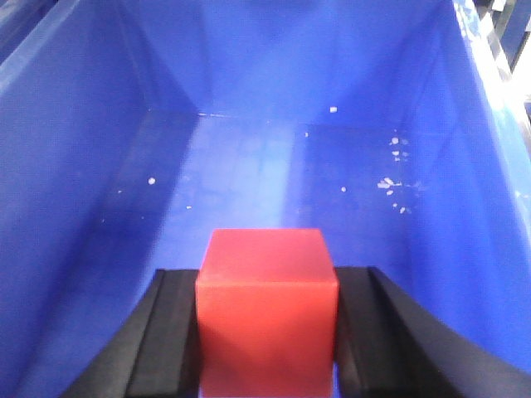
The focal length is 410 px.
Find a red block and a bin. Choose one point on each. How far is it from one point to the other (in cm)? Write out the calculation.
Red block: pixel (266, 285), depth ≈ 9.5 cm
Bin: pixel (163, 122), depth ≈ 50.2 cm
Gap in the image plane ≈ 15.9 cm
Depth gap = 50.2 - 9.5 = 40.7 cm
Distance = √(gap in the image plane² + depth gap²) = √(15.9² + 40.7²) = 43.7 cm
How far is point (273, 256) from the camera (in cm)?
10.7
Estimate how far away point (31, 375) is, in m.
0.322
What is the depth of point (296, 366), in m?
0.104
